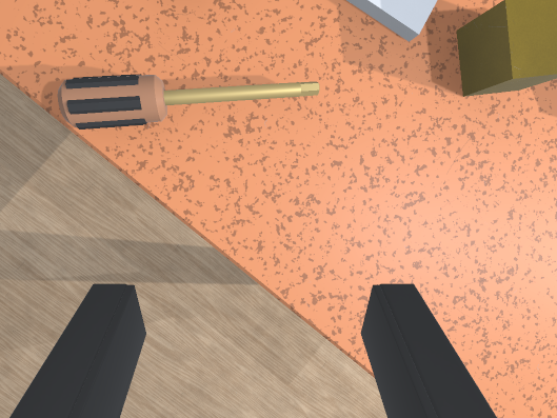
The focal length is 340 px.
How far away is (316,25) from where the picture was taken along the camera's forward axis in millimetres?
188

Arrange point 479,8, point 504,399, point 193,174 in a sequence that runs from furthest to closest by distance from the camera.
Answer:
point 504,399 → point 479,8 → point 193,174

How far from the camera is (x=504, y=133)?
215 mm

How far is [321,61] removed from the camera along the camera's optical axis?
0.189 meters

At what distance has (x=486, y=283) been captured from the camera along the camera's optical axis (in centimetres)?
21.9

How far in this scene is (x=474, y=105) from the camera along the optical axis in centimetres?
21.0

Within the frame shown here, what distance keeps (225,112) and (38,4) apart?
0.349ft

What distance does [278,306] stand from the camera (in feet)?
3.272

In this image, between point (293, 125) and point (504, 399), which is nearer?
point (293, 125)

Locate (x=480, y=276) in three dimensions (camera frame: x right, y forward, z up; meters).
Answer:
(0.123, 0.218, -0.041)

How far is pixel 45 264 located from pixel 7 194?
8.16 inches

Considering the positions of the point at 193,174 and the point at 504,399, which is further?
the point at 504,399

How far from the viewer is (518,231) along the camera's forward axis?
0.221 meters

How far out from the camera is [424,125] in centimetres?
20.4

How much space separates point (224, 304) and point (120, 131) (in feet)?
2.813

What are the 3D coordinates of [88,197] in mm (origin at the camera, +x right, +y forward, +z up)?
(-510, 874, 31)

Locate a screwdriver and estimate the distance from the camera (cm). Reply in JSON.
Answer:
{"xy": [151, 98], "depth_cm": 15.1}

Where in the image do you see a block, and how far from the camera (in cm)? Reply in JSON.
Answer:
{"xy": [518, 45], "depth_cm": 17.4}

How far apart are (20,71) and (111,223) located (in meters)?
0.807
